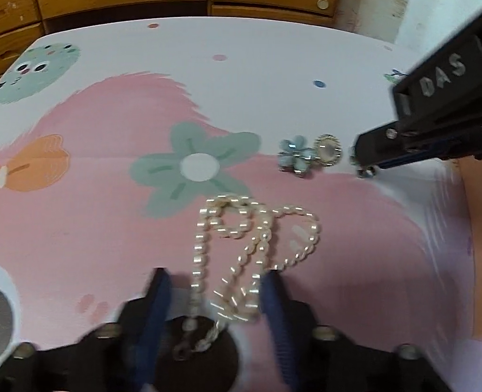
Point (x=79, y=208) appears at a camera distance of 14.3 cm.
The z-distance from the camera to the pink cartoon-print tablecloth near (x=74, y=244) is 13.1 cm.
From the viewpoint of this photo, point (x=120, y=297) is 11.9 cm away.
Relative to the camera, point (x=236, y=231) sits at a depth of 14.4 cm.
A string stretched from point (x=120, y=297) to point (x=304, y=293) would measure 8.6 cm.
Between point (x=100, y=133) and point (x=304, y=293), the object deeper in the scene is point (x=100, y=133).
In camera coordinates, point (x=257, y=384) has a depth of 10.4 cm.
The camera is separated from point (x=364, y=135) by 15.4 cm.
